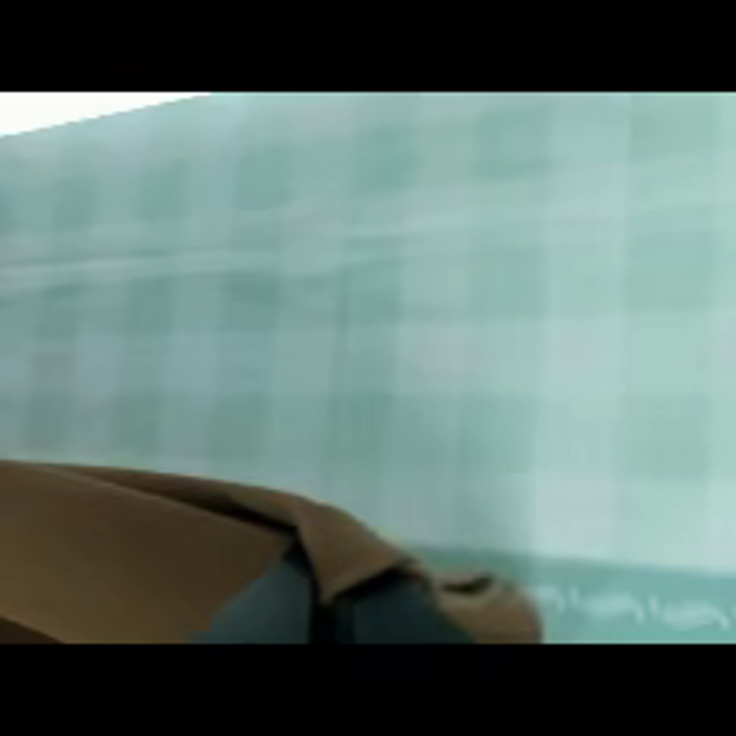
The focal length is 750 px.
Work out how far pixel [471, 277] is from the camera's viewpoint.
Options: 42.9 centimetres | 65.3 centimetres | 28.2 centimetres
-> 42.9 centimetres
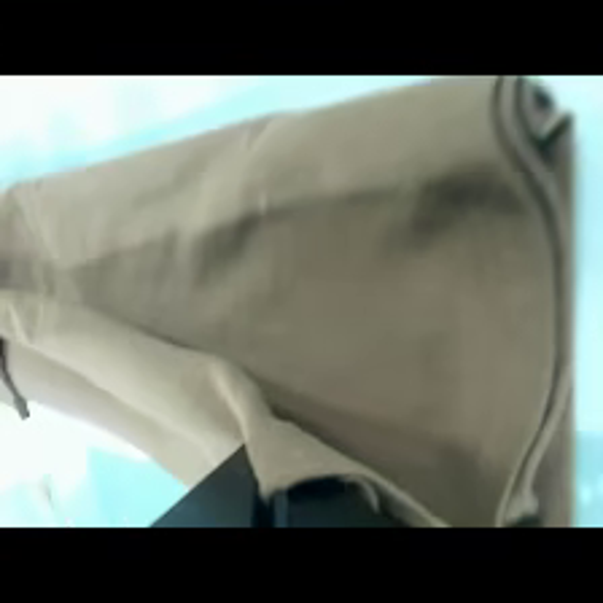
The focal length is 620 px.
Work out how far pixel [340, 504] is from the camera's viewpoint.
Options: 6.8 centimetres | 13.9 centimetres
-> 13.9 centimetres
